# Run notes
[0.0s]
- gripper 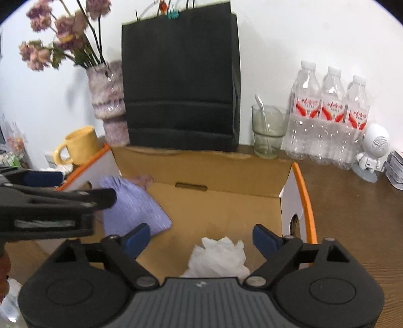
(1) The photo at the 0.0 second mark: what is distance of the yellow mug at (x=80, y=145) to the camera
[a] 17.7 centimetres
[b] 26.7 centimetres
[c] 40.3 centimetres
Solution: c
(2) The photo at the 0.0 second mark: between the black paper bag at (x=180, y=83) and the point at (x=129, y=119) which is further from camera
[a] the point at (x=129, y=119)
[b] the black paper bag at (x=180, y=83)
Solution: a
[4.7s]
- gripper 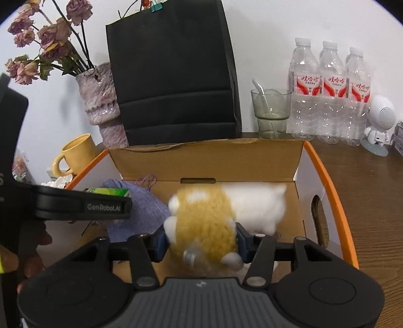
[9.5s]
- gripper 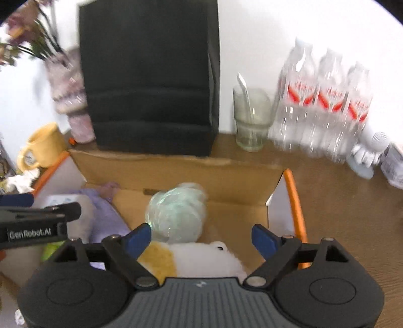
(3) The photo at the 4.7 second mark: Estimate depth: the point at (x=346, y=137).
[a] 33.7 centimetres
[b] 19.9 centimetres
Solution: a
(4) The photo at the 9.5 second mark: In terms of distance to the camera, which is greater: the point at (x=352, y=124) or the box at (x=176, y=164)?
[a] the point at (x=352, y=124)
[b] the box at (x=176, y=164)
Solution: a
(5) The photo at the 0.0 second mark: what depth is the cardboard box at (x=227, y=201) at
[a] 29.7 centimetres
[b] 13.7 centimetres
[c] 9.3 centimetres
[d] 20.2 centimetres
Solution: a
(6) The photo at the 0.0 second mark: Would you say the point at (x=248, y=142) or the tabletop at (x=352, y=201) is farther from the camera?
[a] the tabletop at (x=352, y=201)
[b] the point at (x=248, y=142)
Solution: b
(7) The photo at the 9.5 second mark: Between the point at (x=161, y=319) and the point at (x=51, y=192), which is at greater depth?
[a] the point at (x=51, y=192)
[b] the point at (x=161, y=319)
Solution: a
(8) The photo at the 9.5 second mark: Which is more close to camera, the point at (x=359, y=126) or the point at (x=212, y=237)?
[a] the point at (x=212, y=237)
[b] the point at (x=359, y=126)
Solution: a
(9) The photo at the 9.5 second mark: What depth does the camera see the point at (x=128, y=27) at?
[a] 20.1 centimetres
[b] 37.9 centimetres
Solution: a
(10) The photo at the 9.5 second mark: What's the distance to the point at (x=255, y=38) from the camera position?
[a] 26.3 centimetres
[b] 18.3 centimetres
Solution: a
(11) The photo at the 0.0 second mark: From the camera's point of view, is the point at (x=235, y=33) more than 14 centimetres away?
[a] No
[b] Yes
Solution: b
